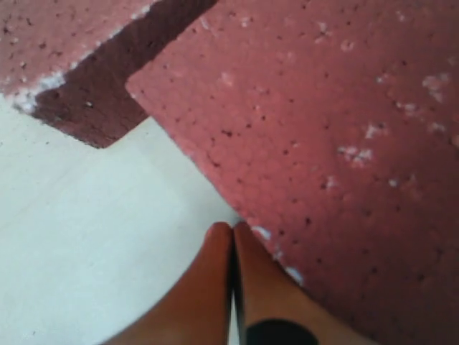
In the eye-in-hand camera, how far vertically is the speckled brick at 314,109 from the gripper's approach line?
up 5.1 cm
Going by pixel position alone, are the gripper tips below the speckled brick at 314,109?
yes
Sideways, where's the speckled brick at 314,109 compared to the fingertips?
right 2.0 cm
